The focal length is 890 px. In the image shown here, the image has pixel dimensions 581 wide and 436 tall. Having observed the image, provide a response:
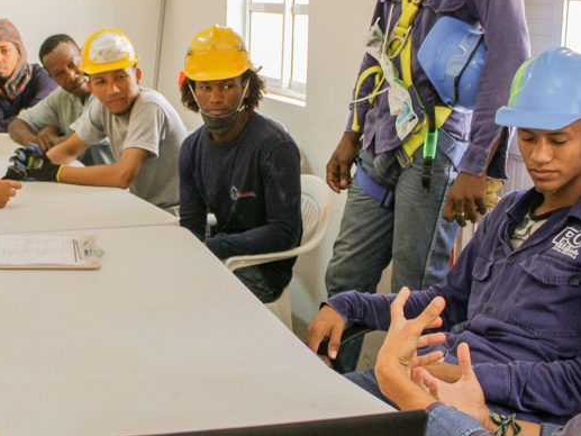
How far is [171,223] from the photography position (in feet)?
9.37

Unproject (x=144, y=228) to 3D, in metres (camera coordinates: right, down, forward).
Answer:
(-0.46, 0.03, 2.73)

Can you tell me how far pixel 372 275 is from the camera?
9.45ft

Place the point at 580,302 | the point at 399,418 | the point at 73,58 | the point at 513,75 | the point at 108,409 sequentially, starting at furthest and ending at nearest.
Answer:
the point at 73,58, the point at 513,75, the point at 580,302, the point at 108,409, the point at 399,418

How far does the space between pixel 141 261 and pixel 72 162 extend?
1.81m

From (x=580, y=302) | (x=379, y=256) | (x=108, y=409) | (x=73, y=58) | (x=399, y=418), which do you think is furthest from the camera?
(x=73, y=58)

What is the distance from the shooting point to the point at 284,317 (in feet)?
10.3

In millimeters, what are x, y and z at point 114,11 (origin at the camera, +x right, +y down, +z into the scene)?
(-1262, -1481, 6203)

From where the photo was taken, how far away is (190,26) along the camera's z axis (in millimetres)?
5810

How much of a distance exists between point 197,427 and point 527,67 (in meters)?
1.08

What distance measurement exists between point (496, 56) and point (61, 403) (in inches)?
59.5

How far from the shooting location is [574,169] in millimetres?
1902

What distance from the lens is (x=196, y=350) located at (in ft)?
5.88

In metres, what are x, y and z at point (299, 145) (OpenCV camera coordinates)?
(0.04, -0.36, 4.36)

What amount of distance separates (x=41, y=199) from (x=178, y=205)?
0.74 metres

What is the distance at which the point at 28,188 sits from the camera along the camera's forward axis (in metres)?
3.35

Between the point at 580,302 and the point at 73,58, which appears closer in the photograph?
the point at 580,302

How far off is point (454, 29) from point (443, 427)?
146 centimetres

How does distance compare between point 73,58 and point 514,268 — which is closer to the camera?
point 514,268

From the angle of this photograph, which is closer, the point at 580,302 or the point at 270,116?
the point at 580,302

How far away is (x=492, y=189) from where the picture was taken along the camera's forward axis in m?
2.52

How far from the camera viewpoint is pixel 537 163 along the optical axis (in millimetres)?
1907

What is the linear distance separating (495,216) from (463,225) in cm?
50
